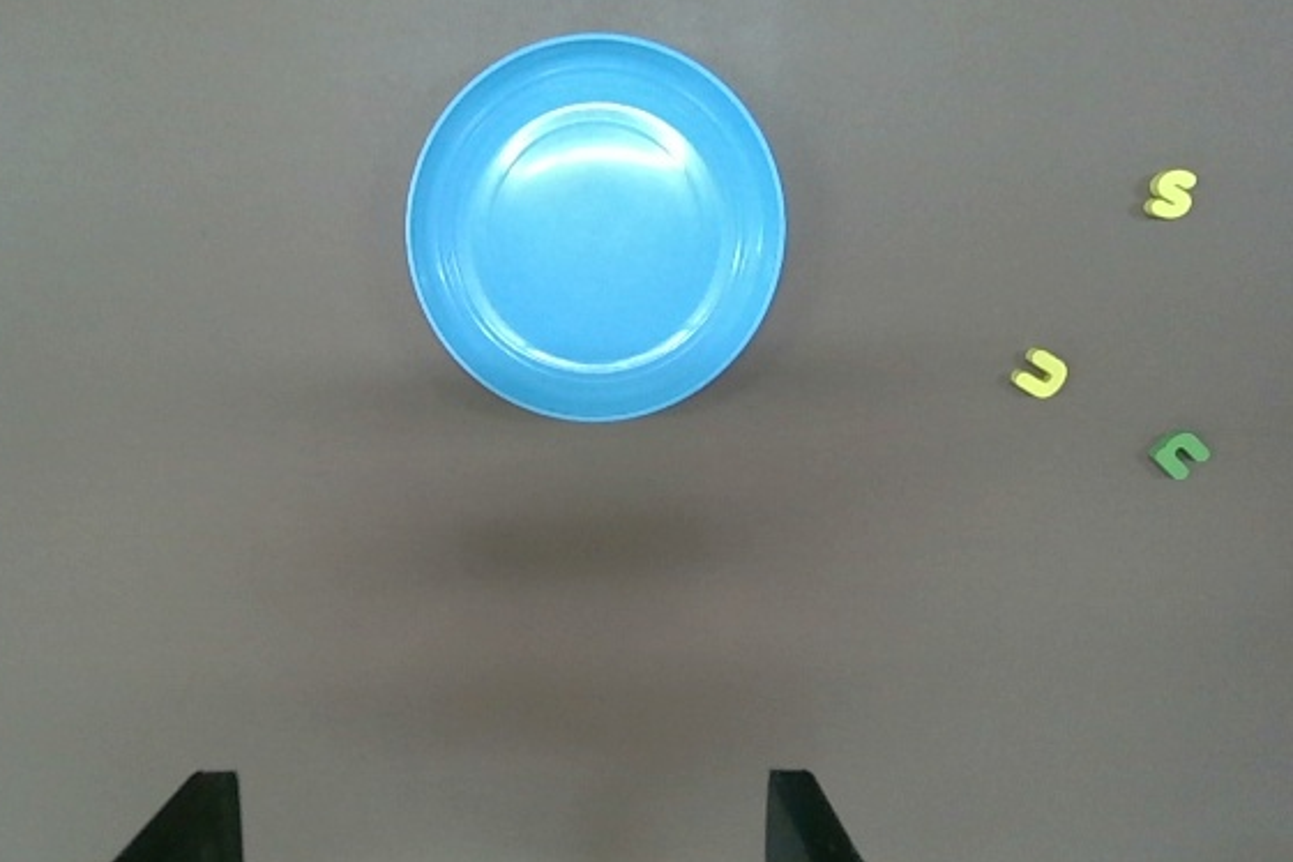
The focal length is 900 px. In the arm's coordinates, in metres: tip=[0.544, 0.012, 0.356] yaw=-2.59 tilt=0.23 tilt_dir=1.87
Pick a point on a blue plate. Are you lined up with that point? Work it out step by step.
Blue plate: at (598, 210)
Where the gripper would land: (579, 372)
Offset right in the picture ≈ 0.010 m
Offset up in the picture ≈ 0.087 m
Picture right, in the arm's axes = (cos(yaw), sin(yaw)) = (cos(-2.59), sin(-2.59)) = (-0.852, -0.524)
Picture up, in the arm's axes = (-sin(yaw), cos(yaw)) = (0.524, -0.852)
Move = offset right × picture right + offset up × picture up = 0.010 × (-0.852, -0.524) + 0.087 × (0.524, -0.852) = (0.037, -0.079) m
New position = tip + move = (0.544, 0.012) + (0.037, -0.079) = (0.581, -0.067) m
Distance to move = √(0.037² + (-0.079)²) = 0.087 m
Lined up (within 0.02 m)? 0.087 ≥ 0.02, so no
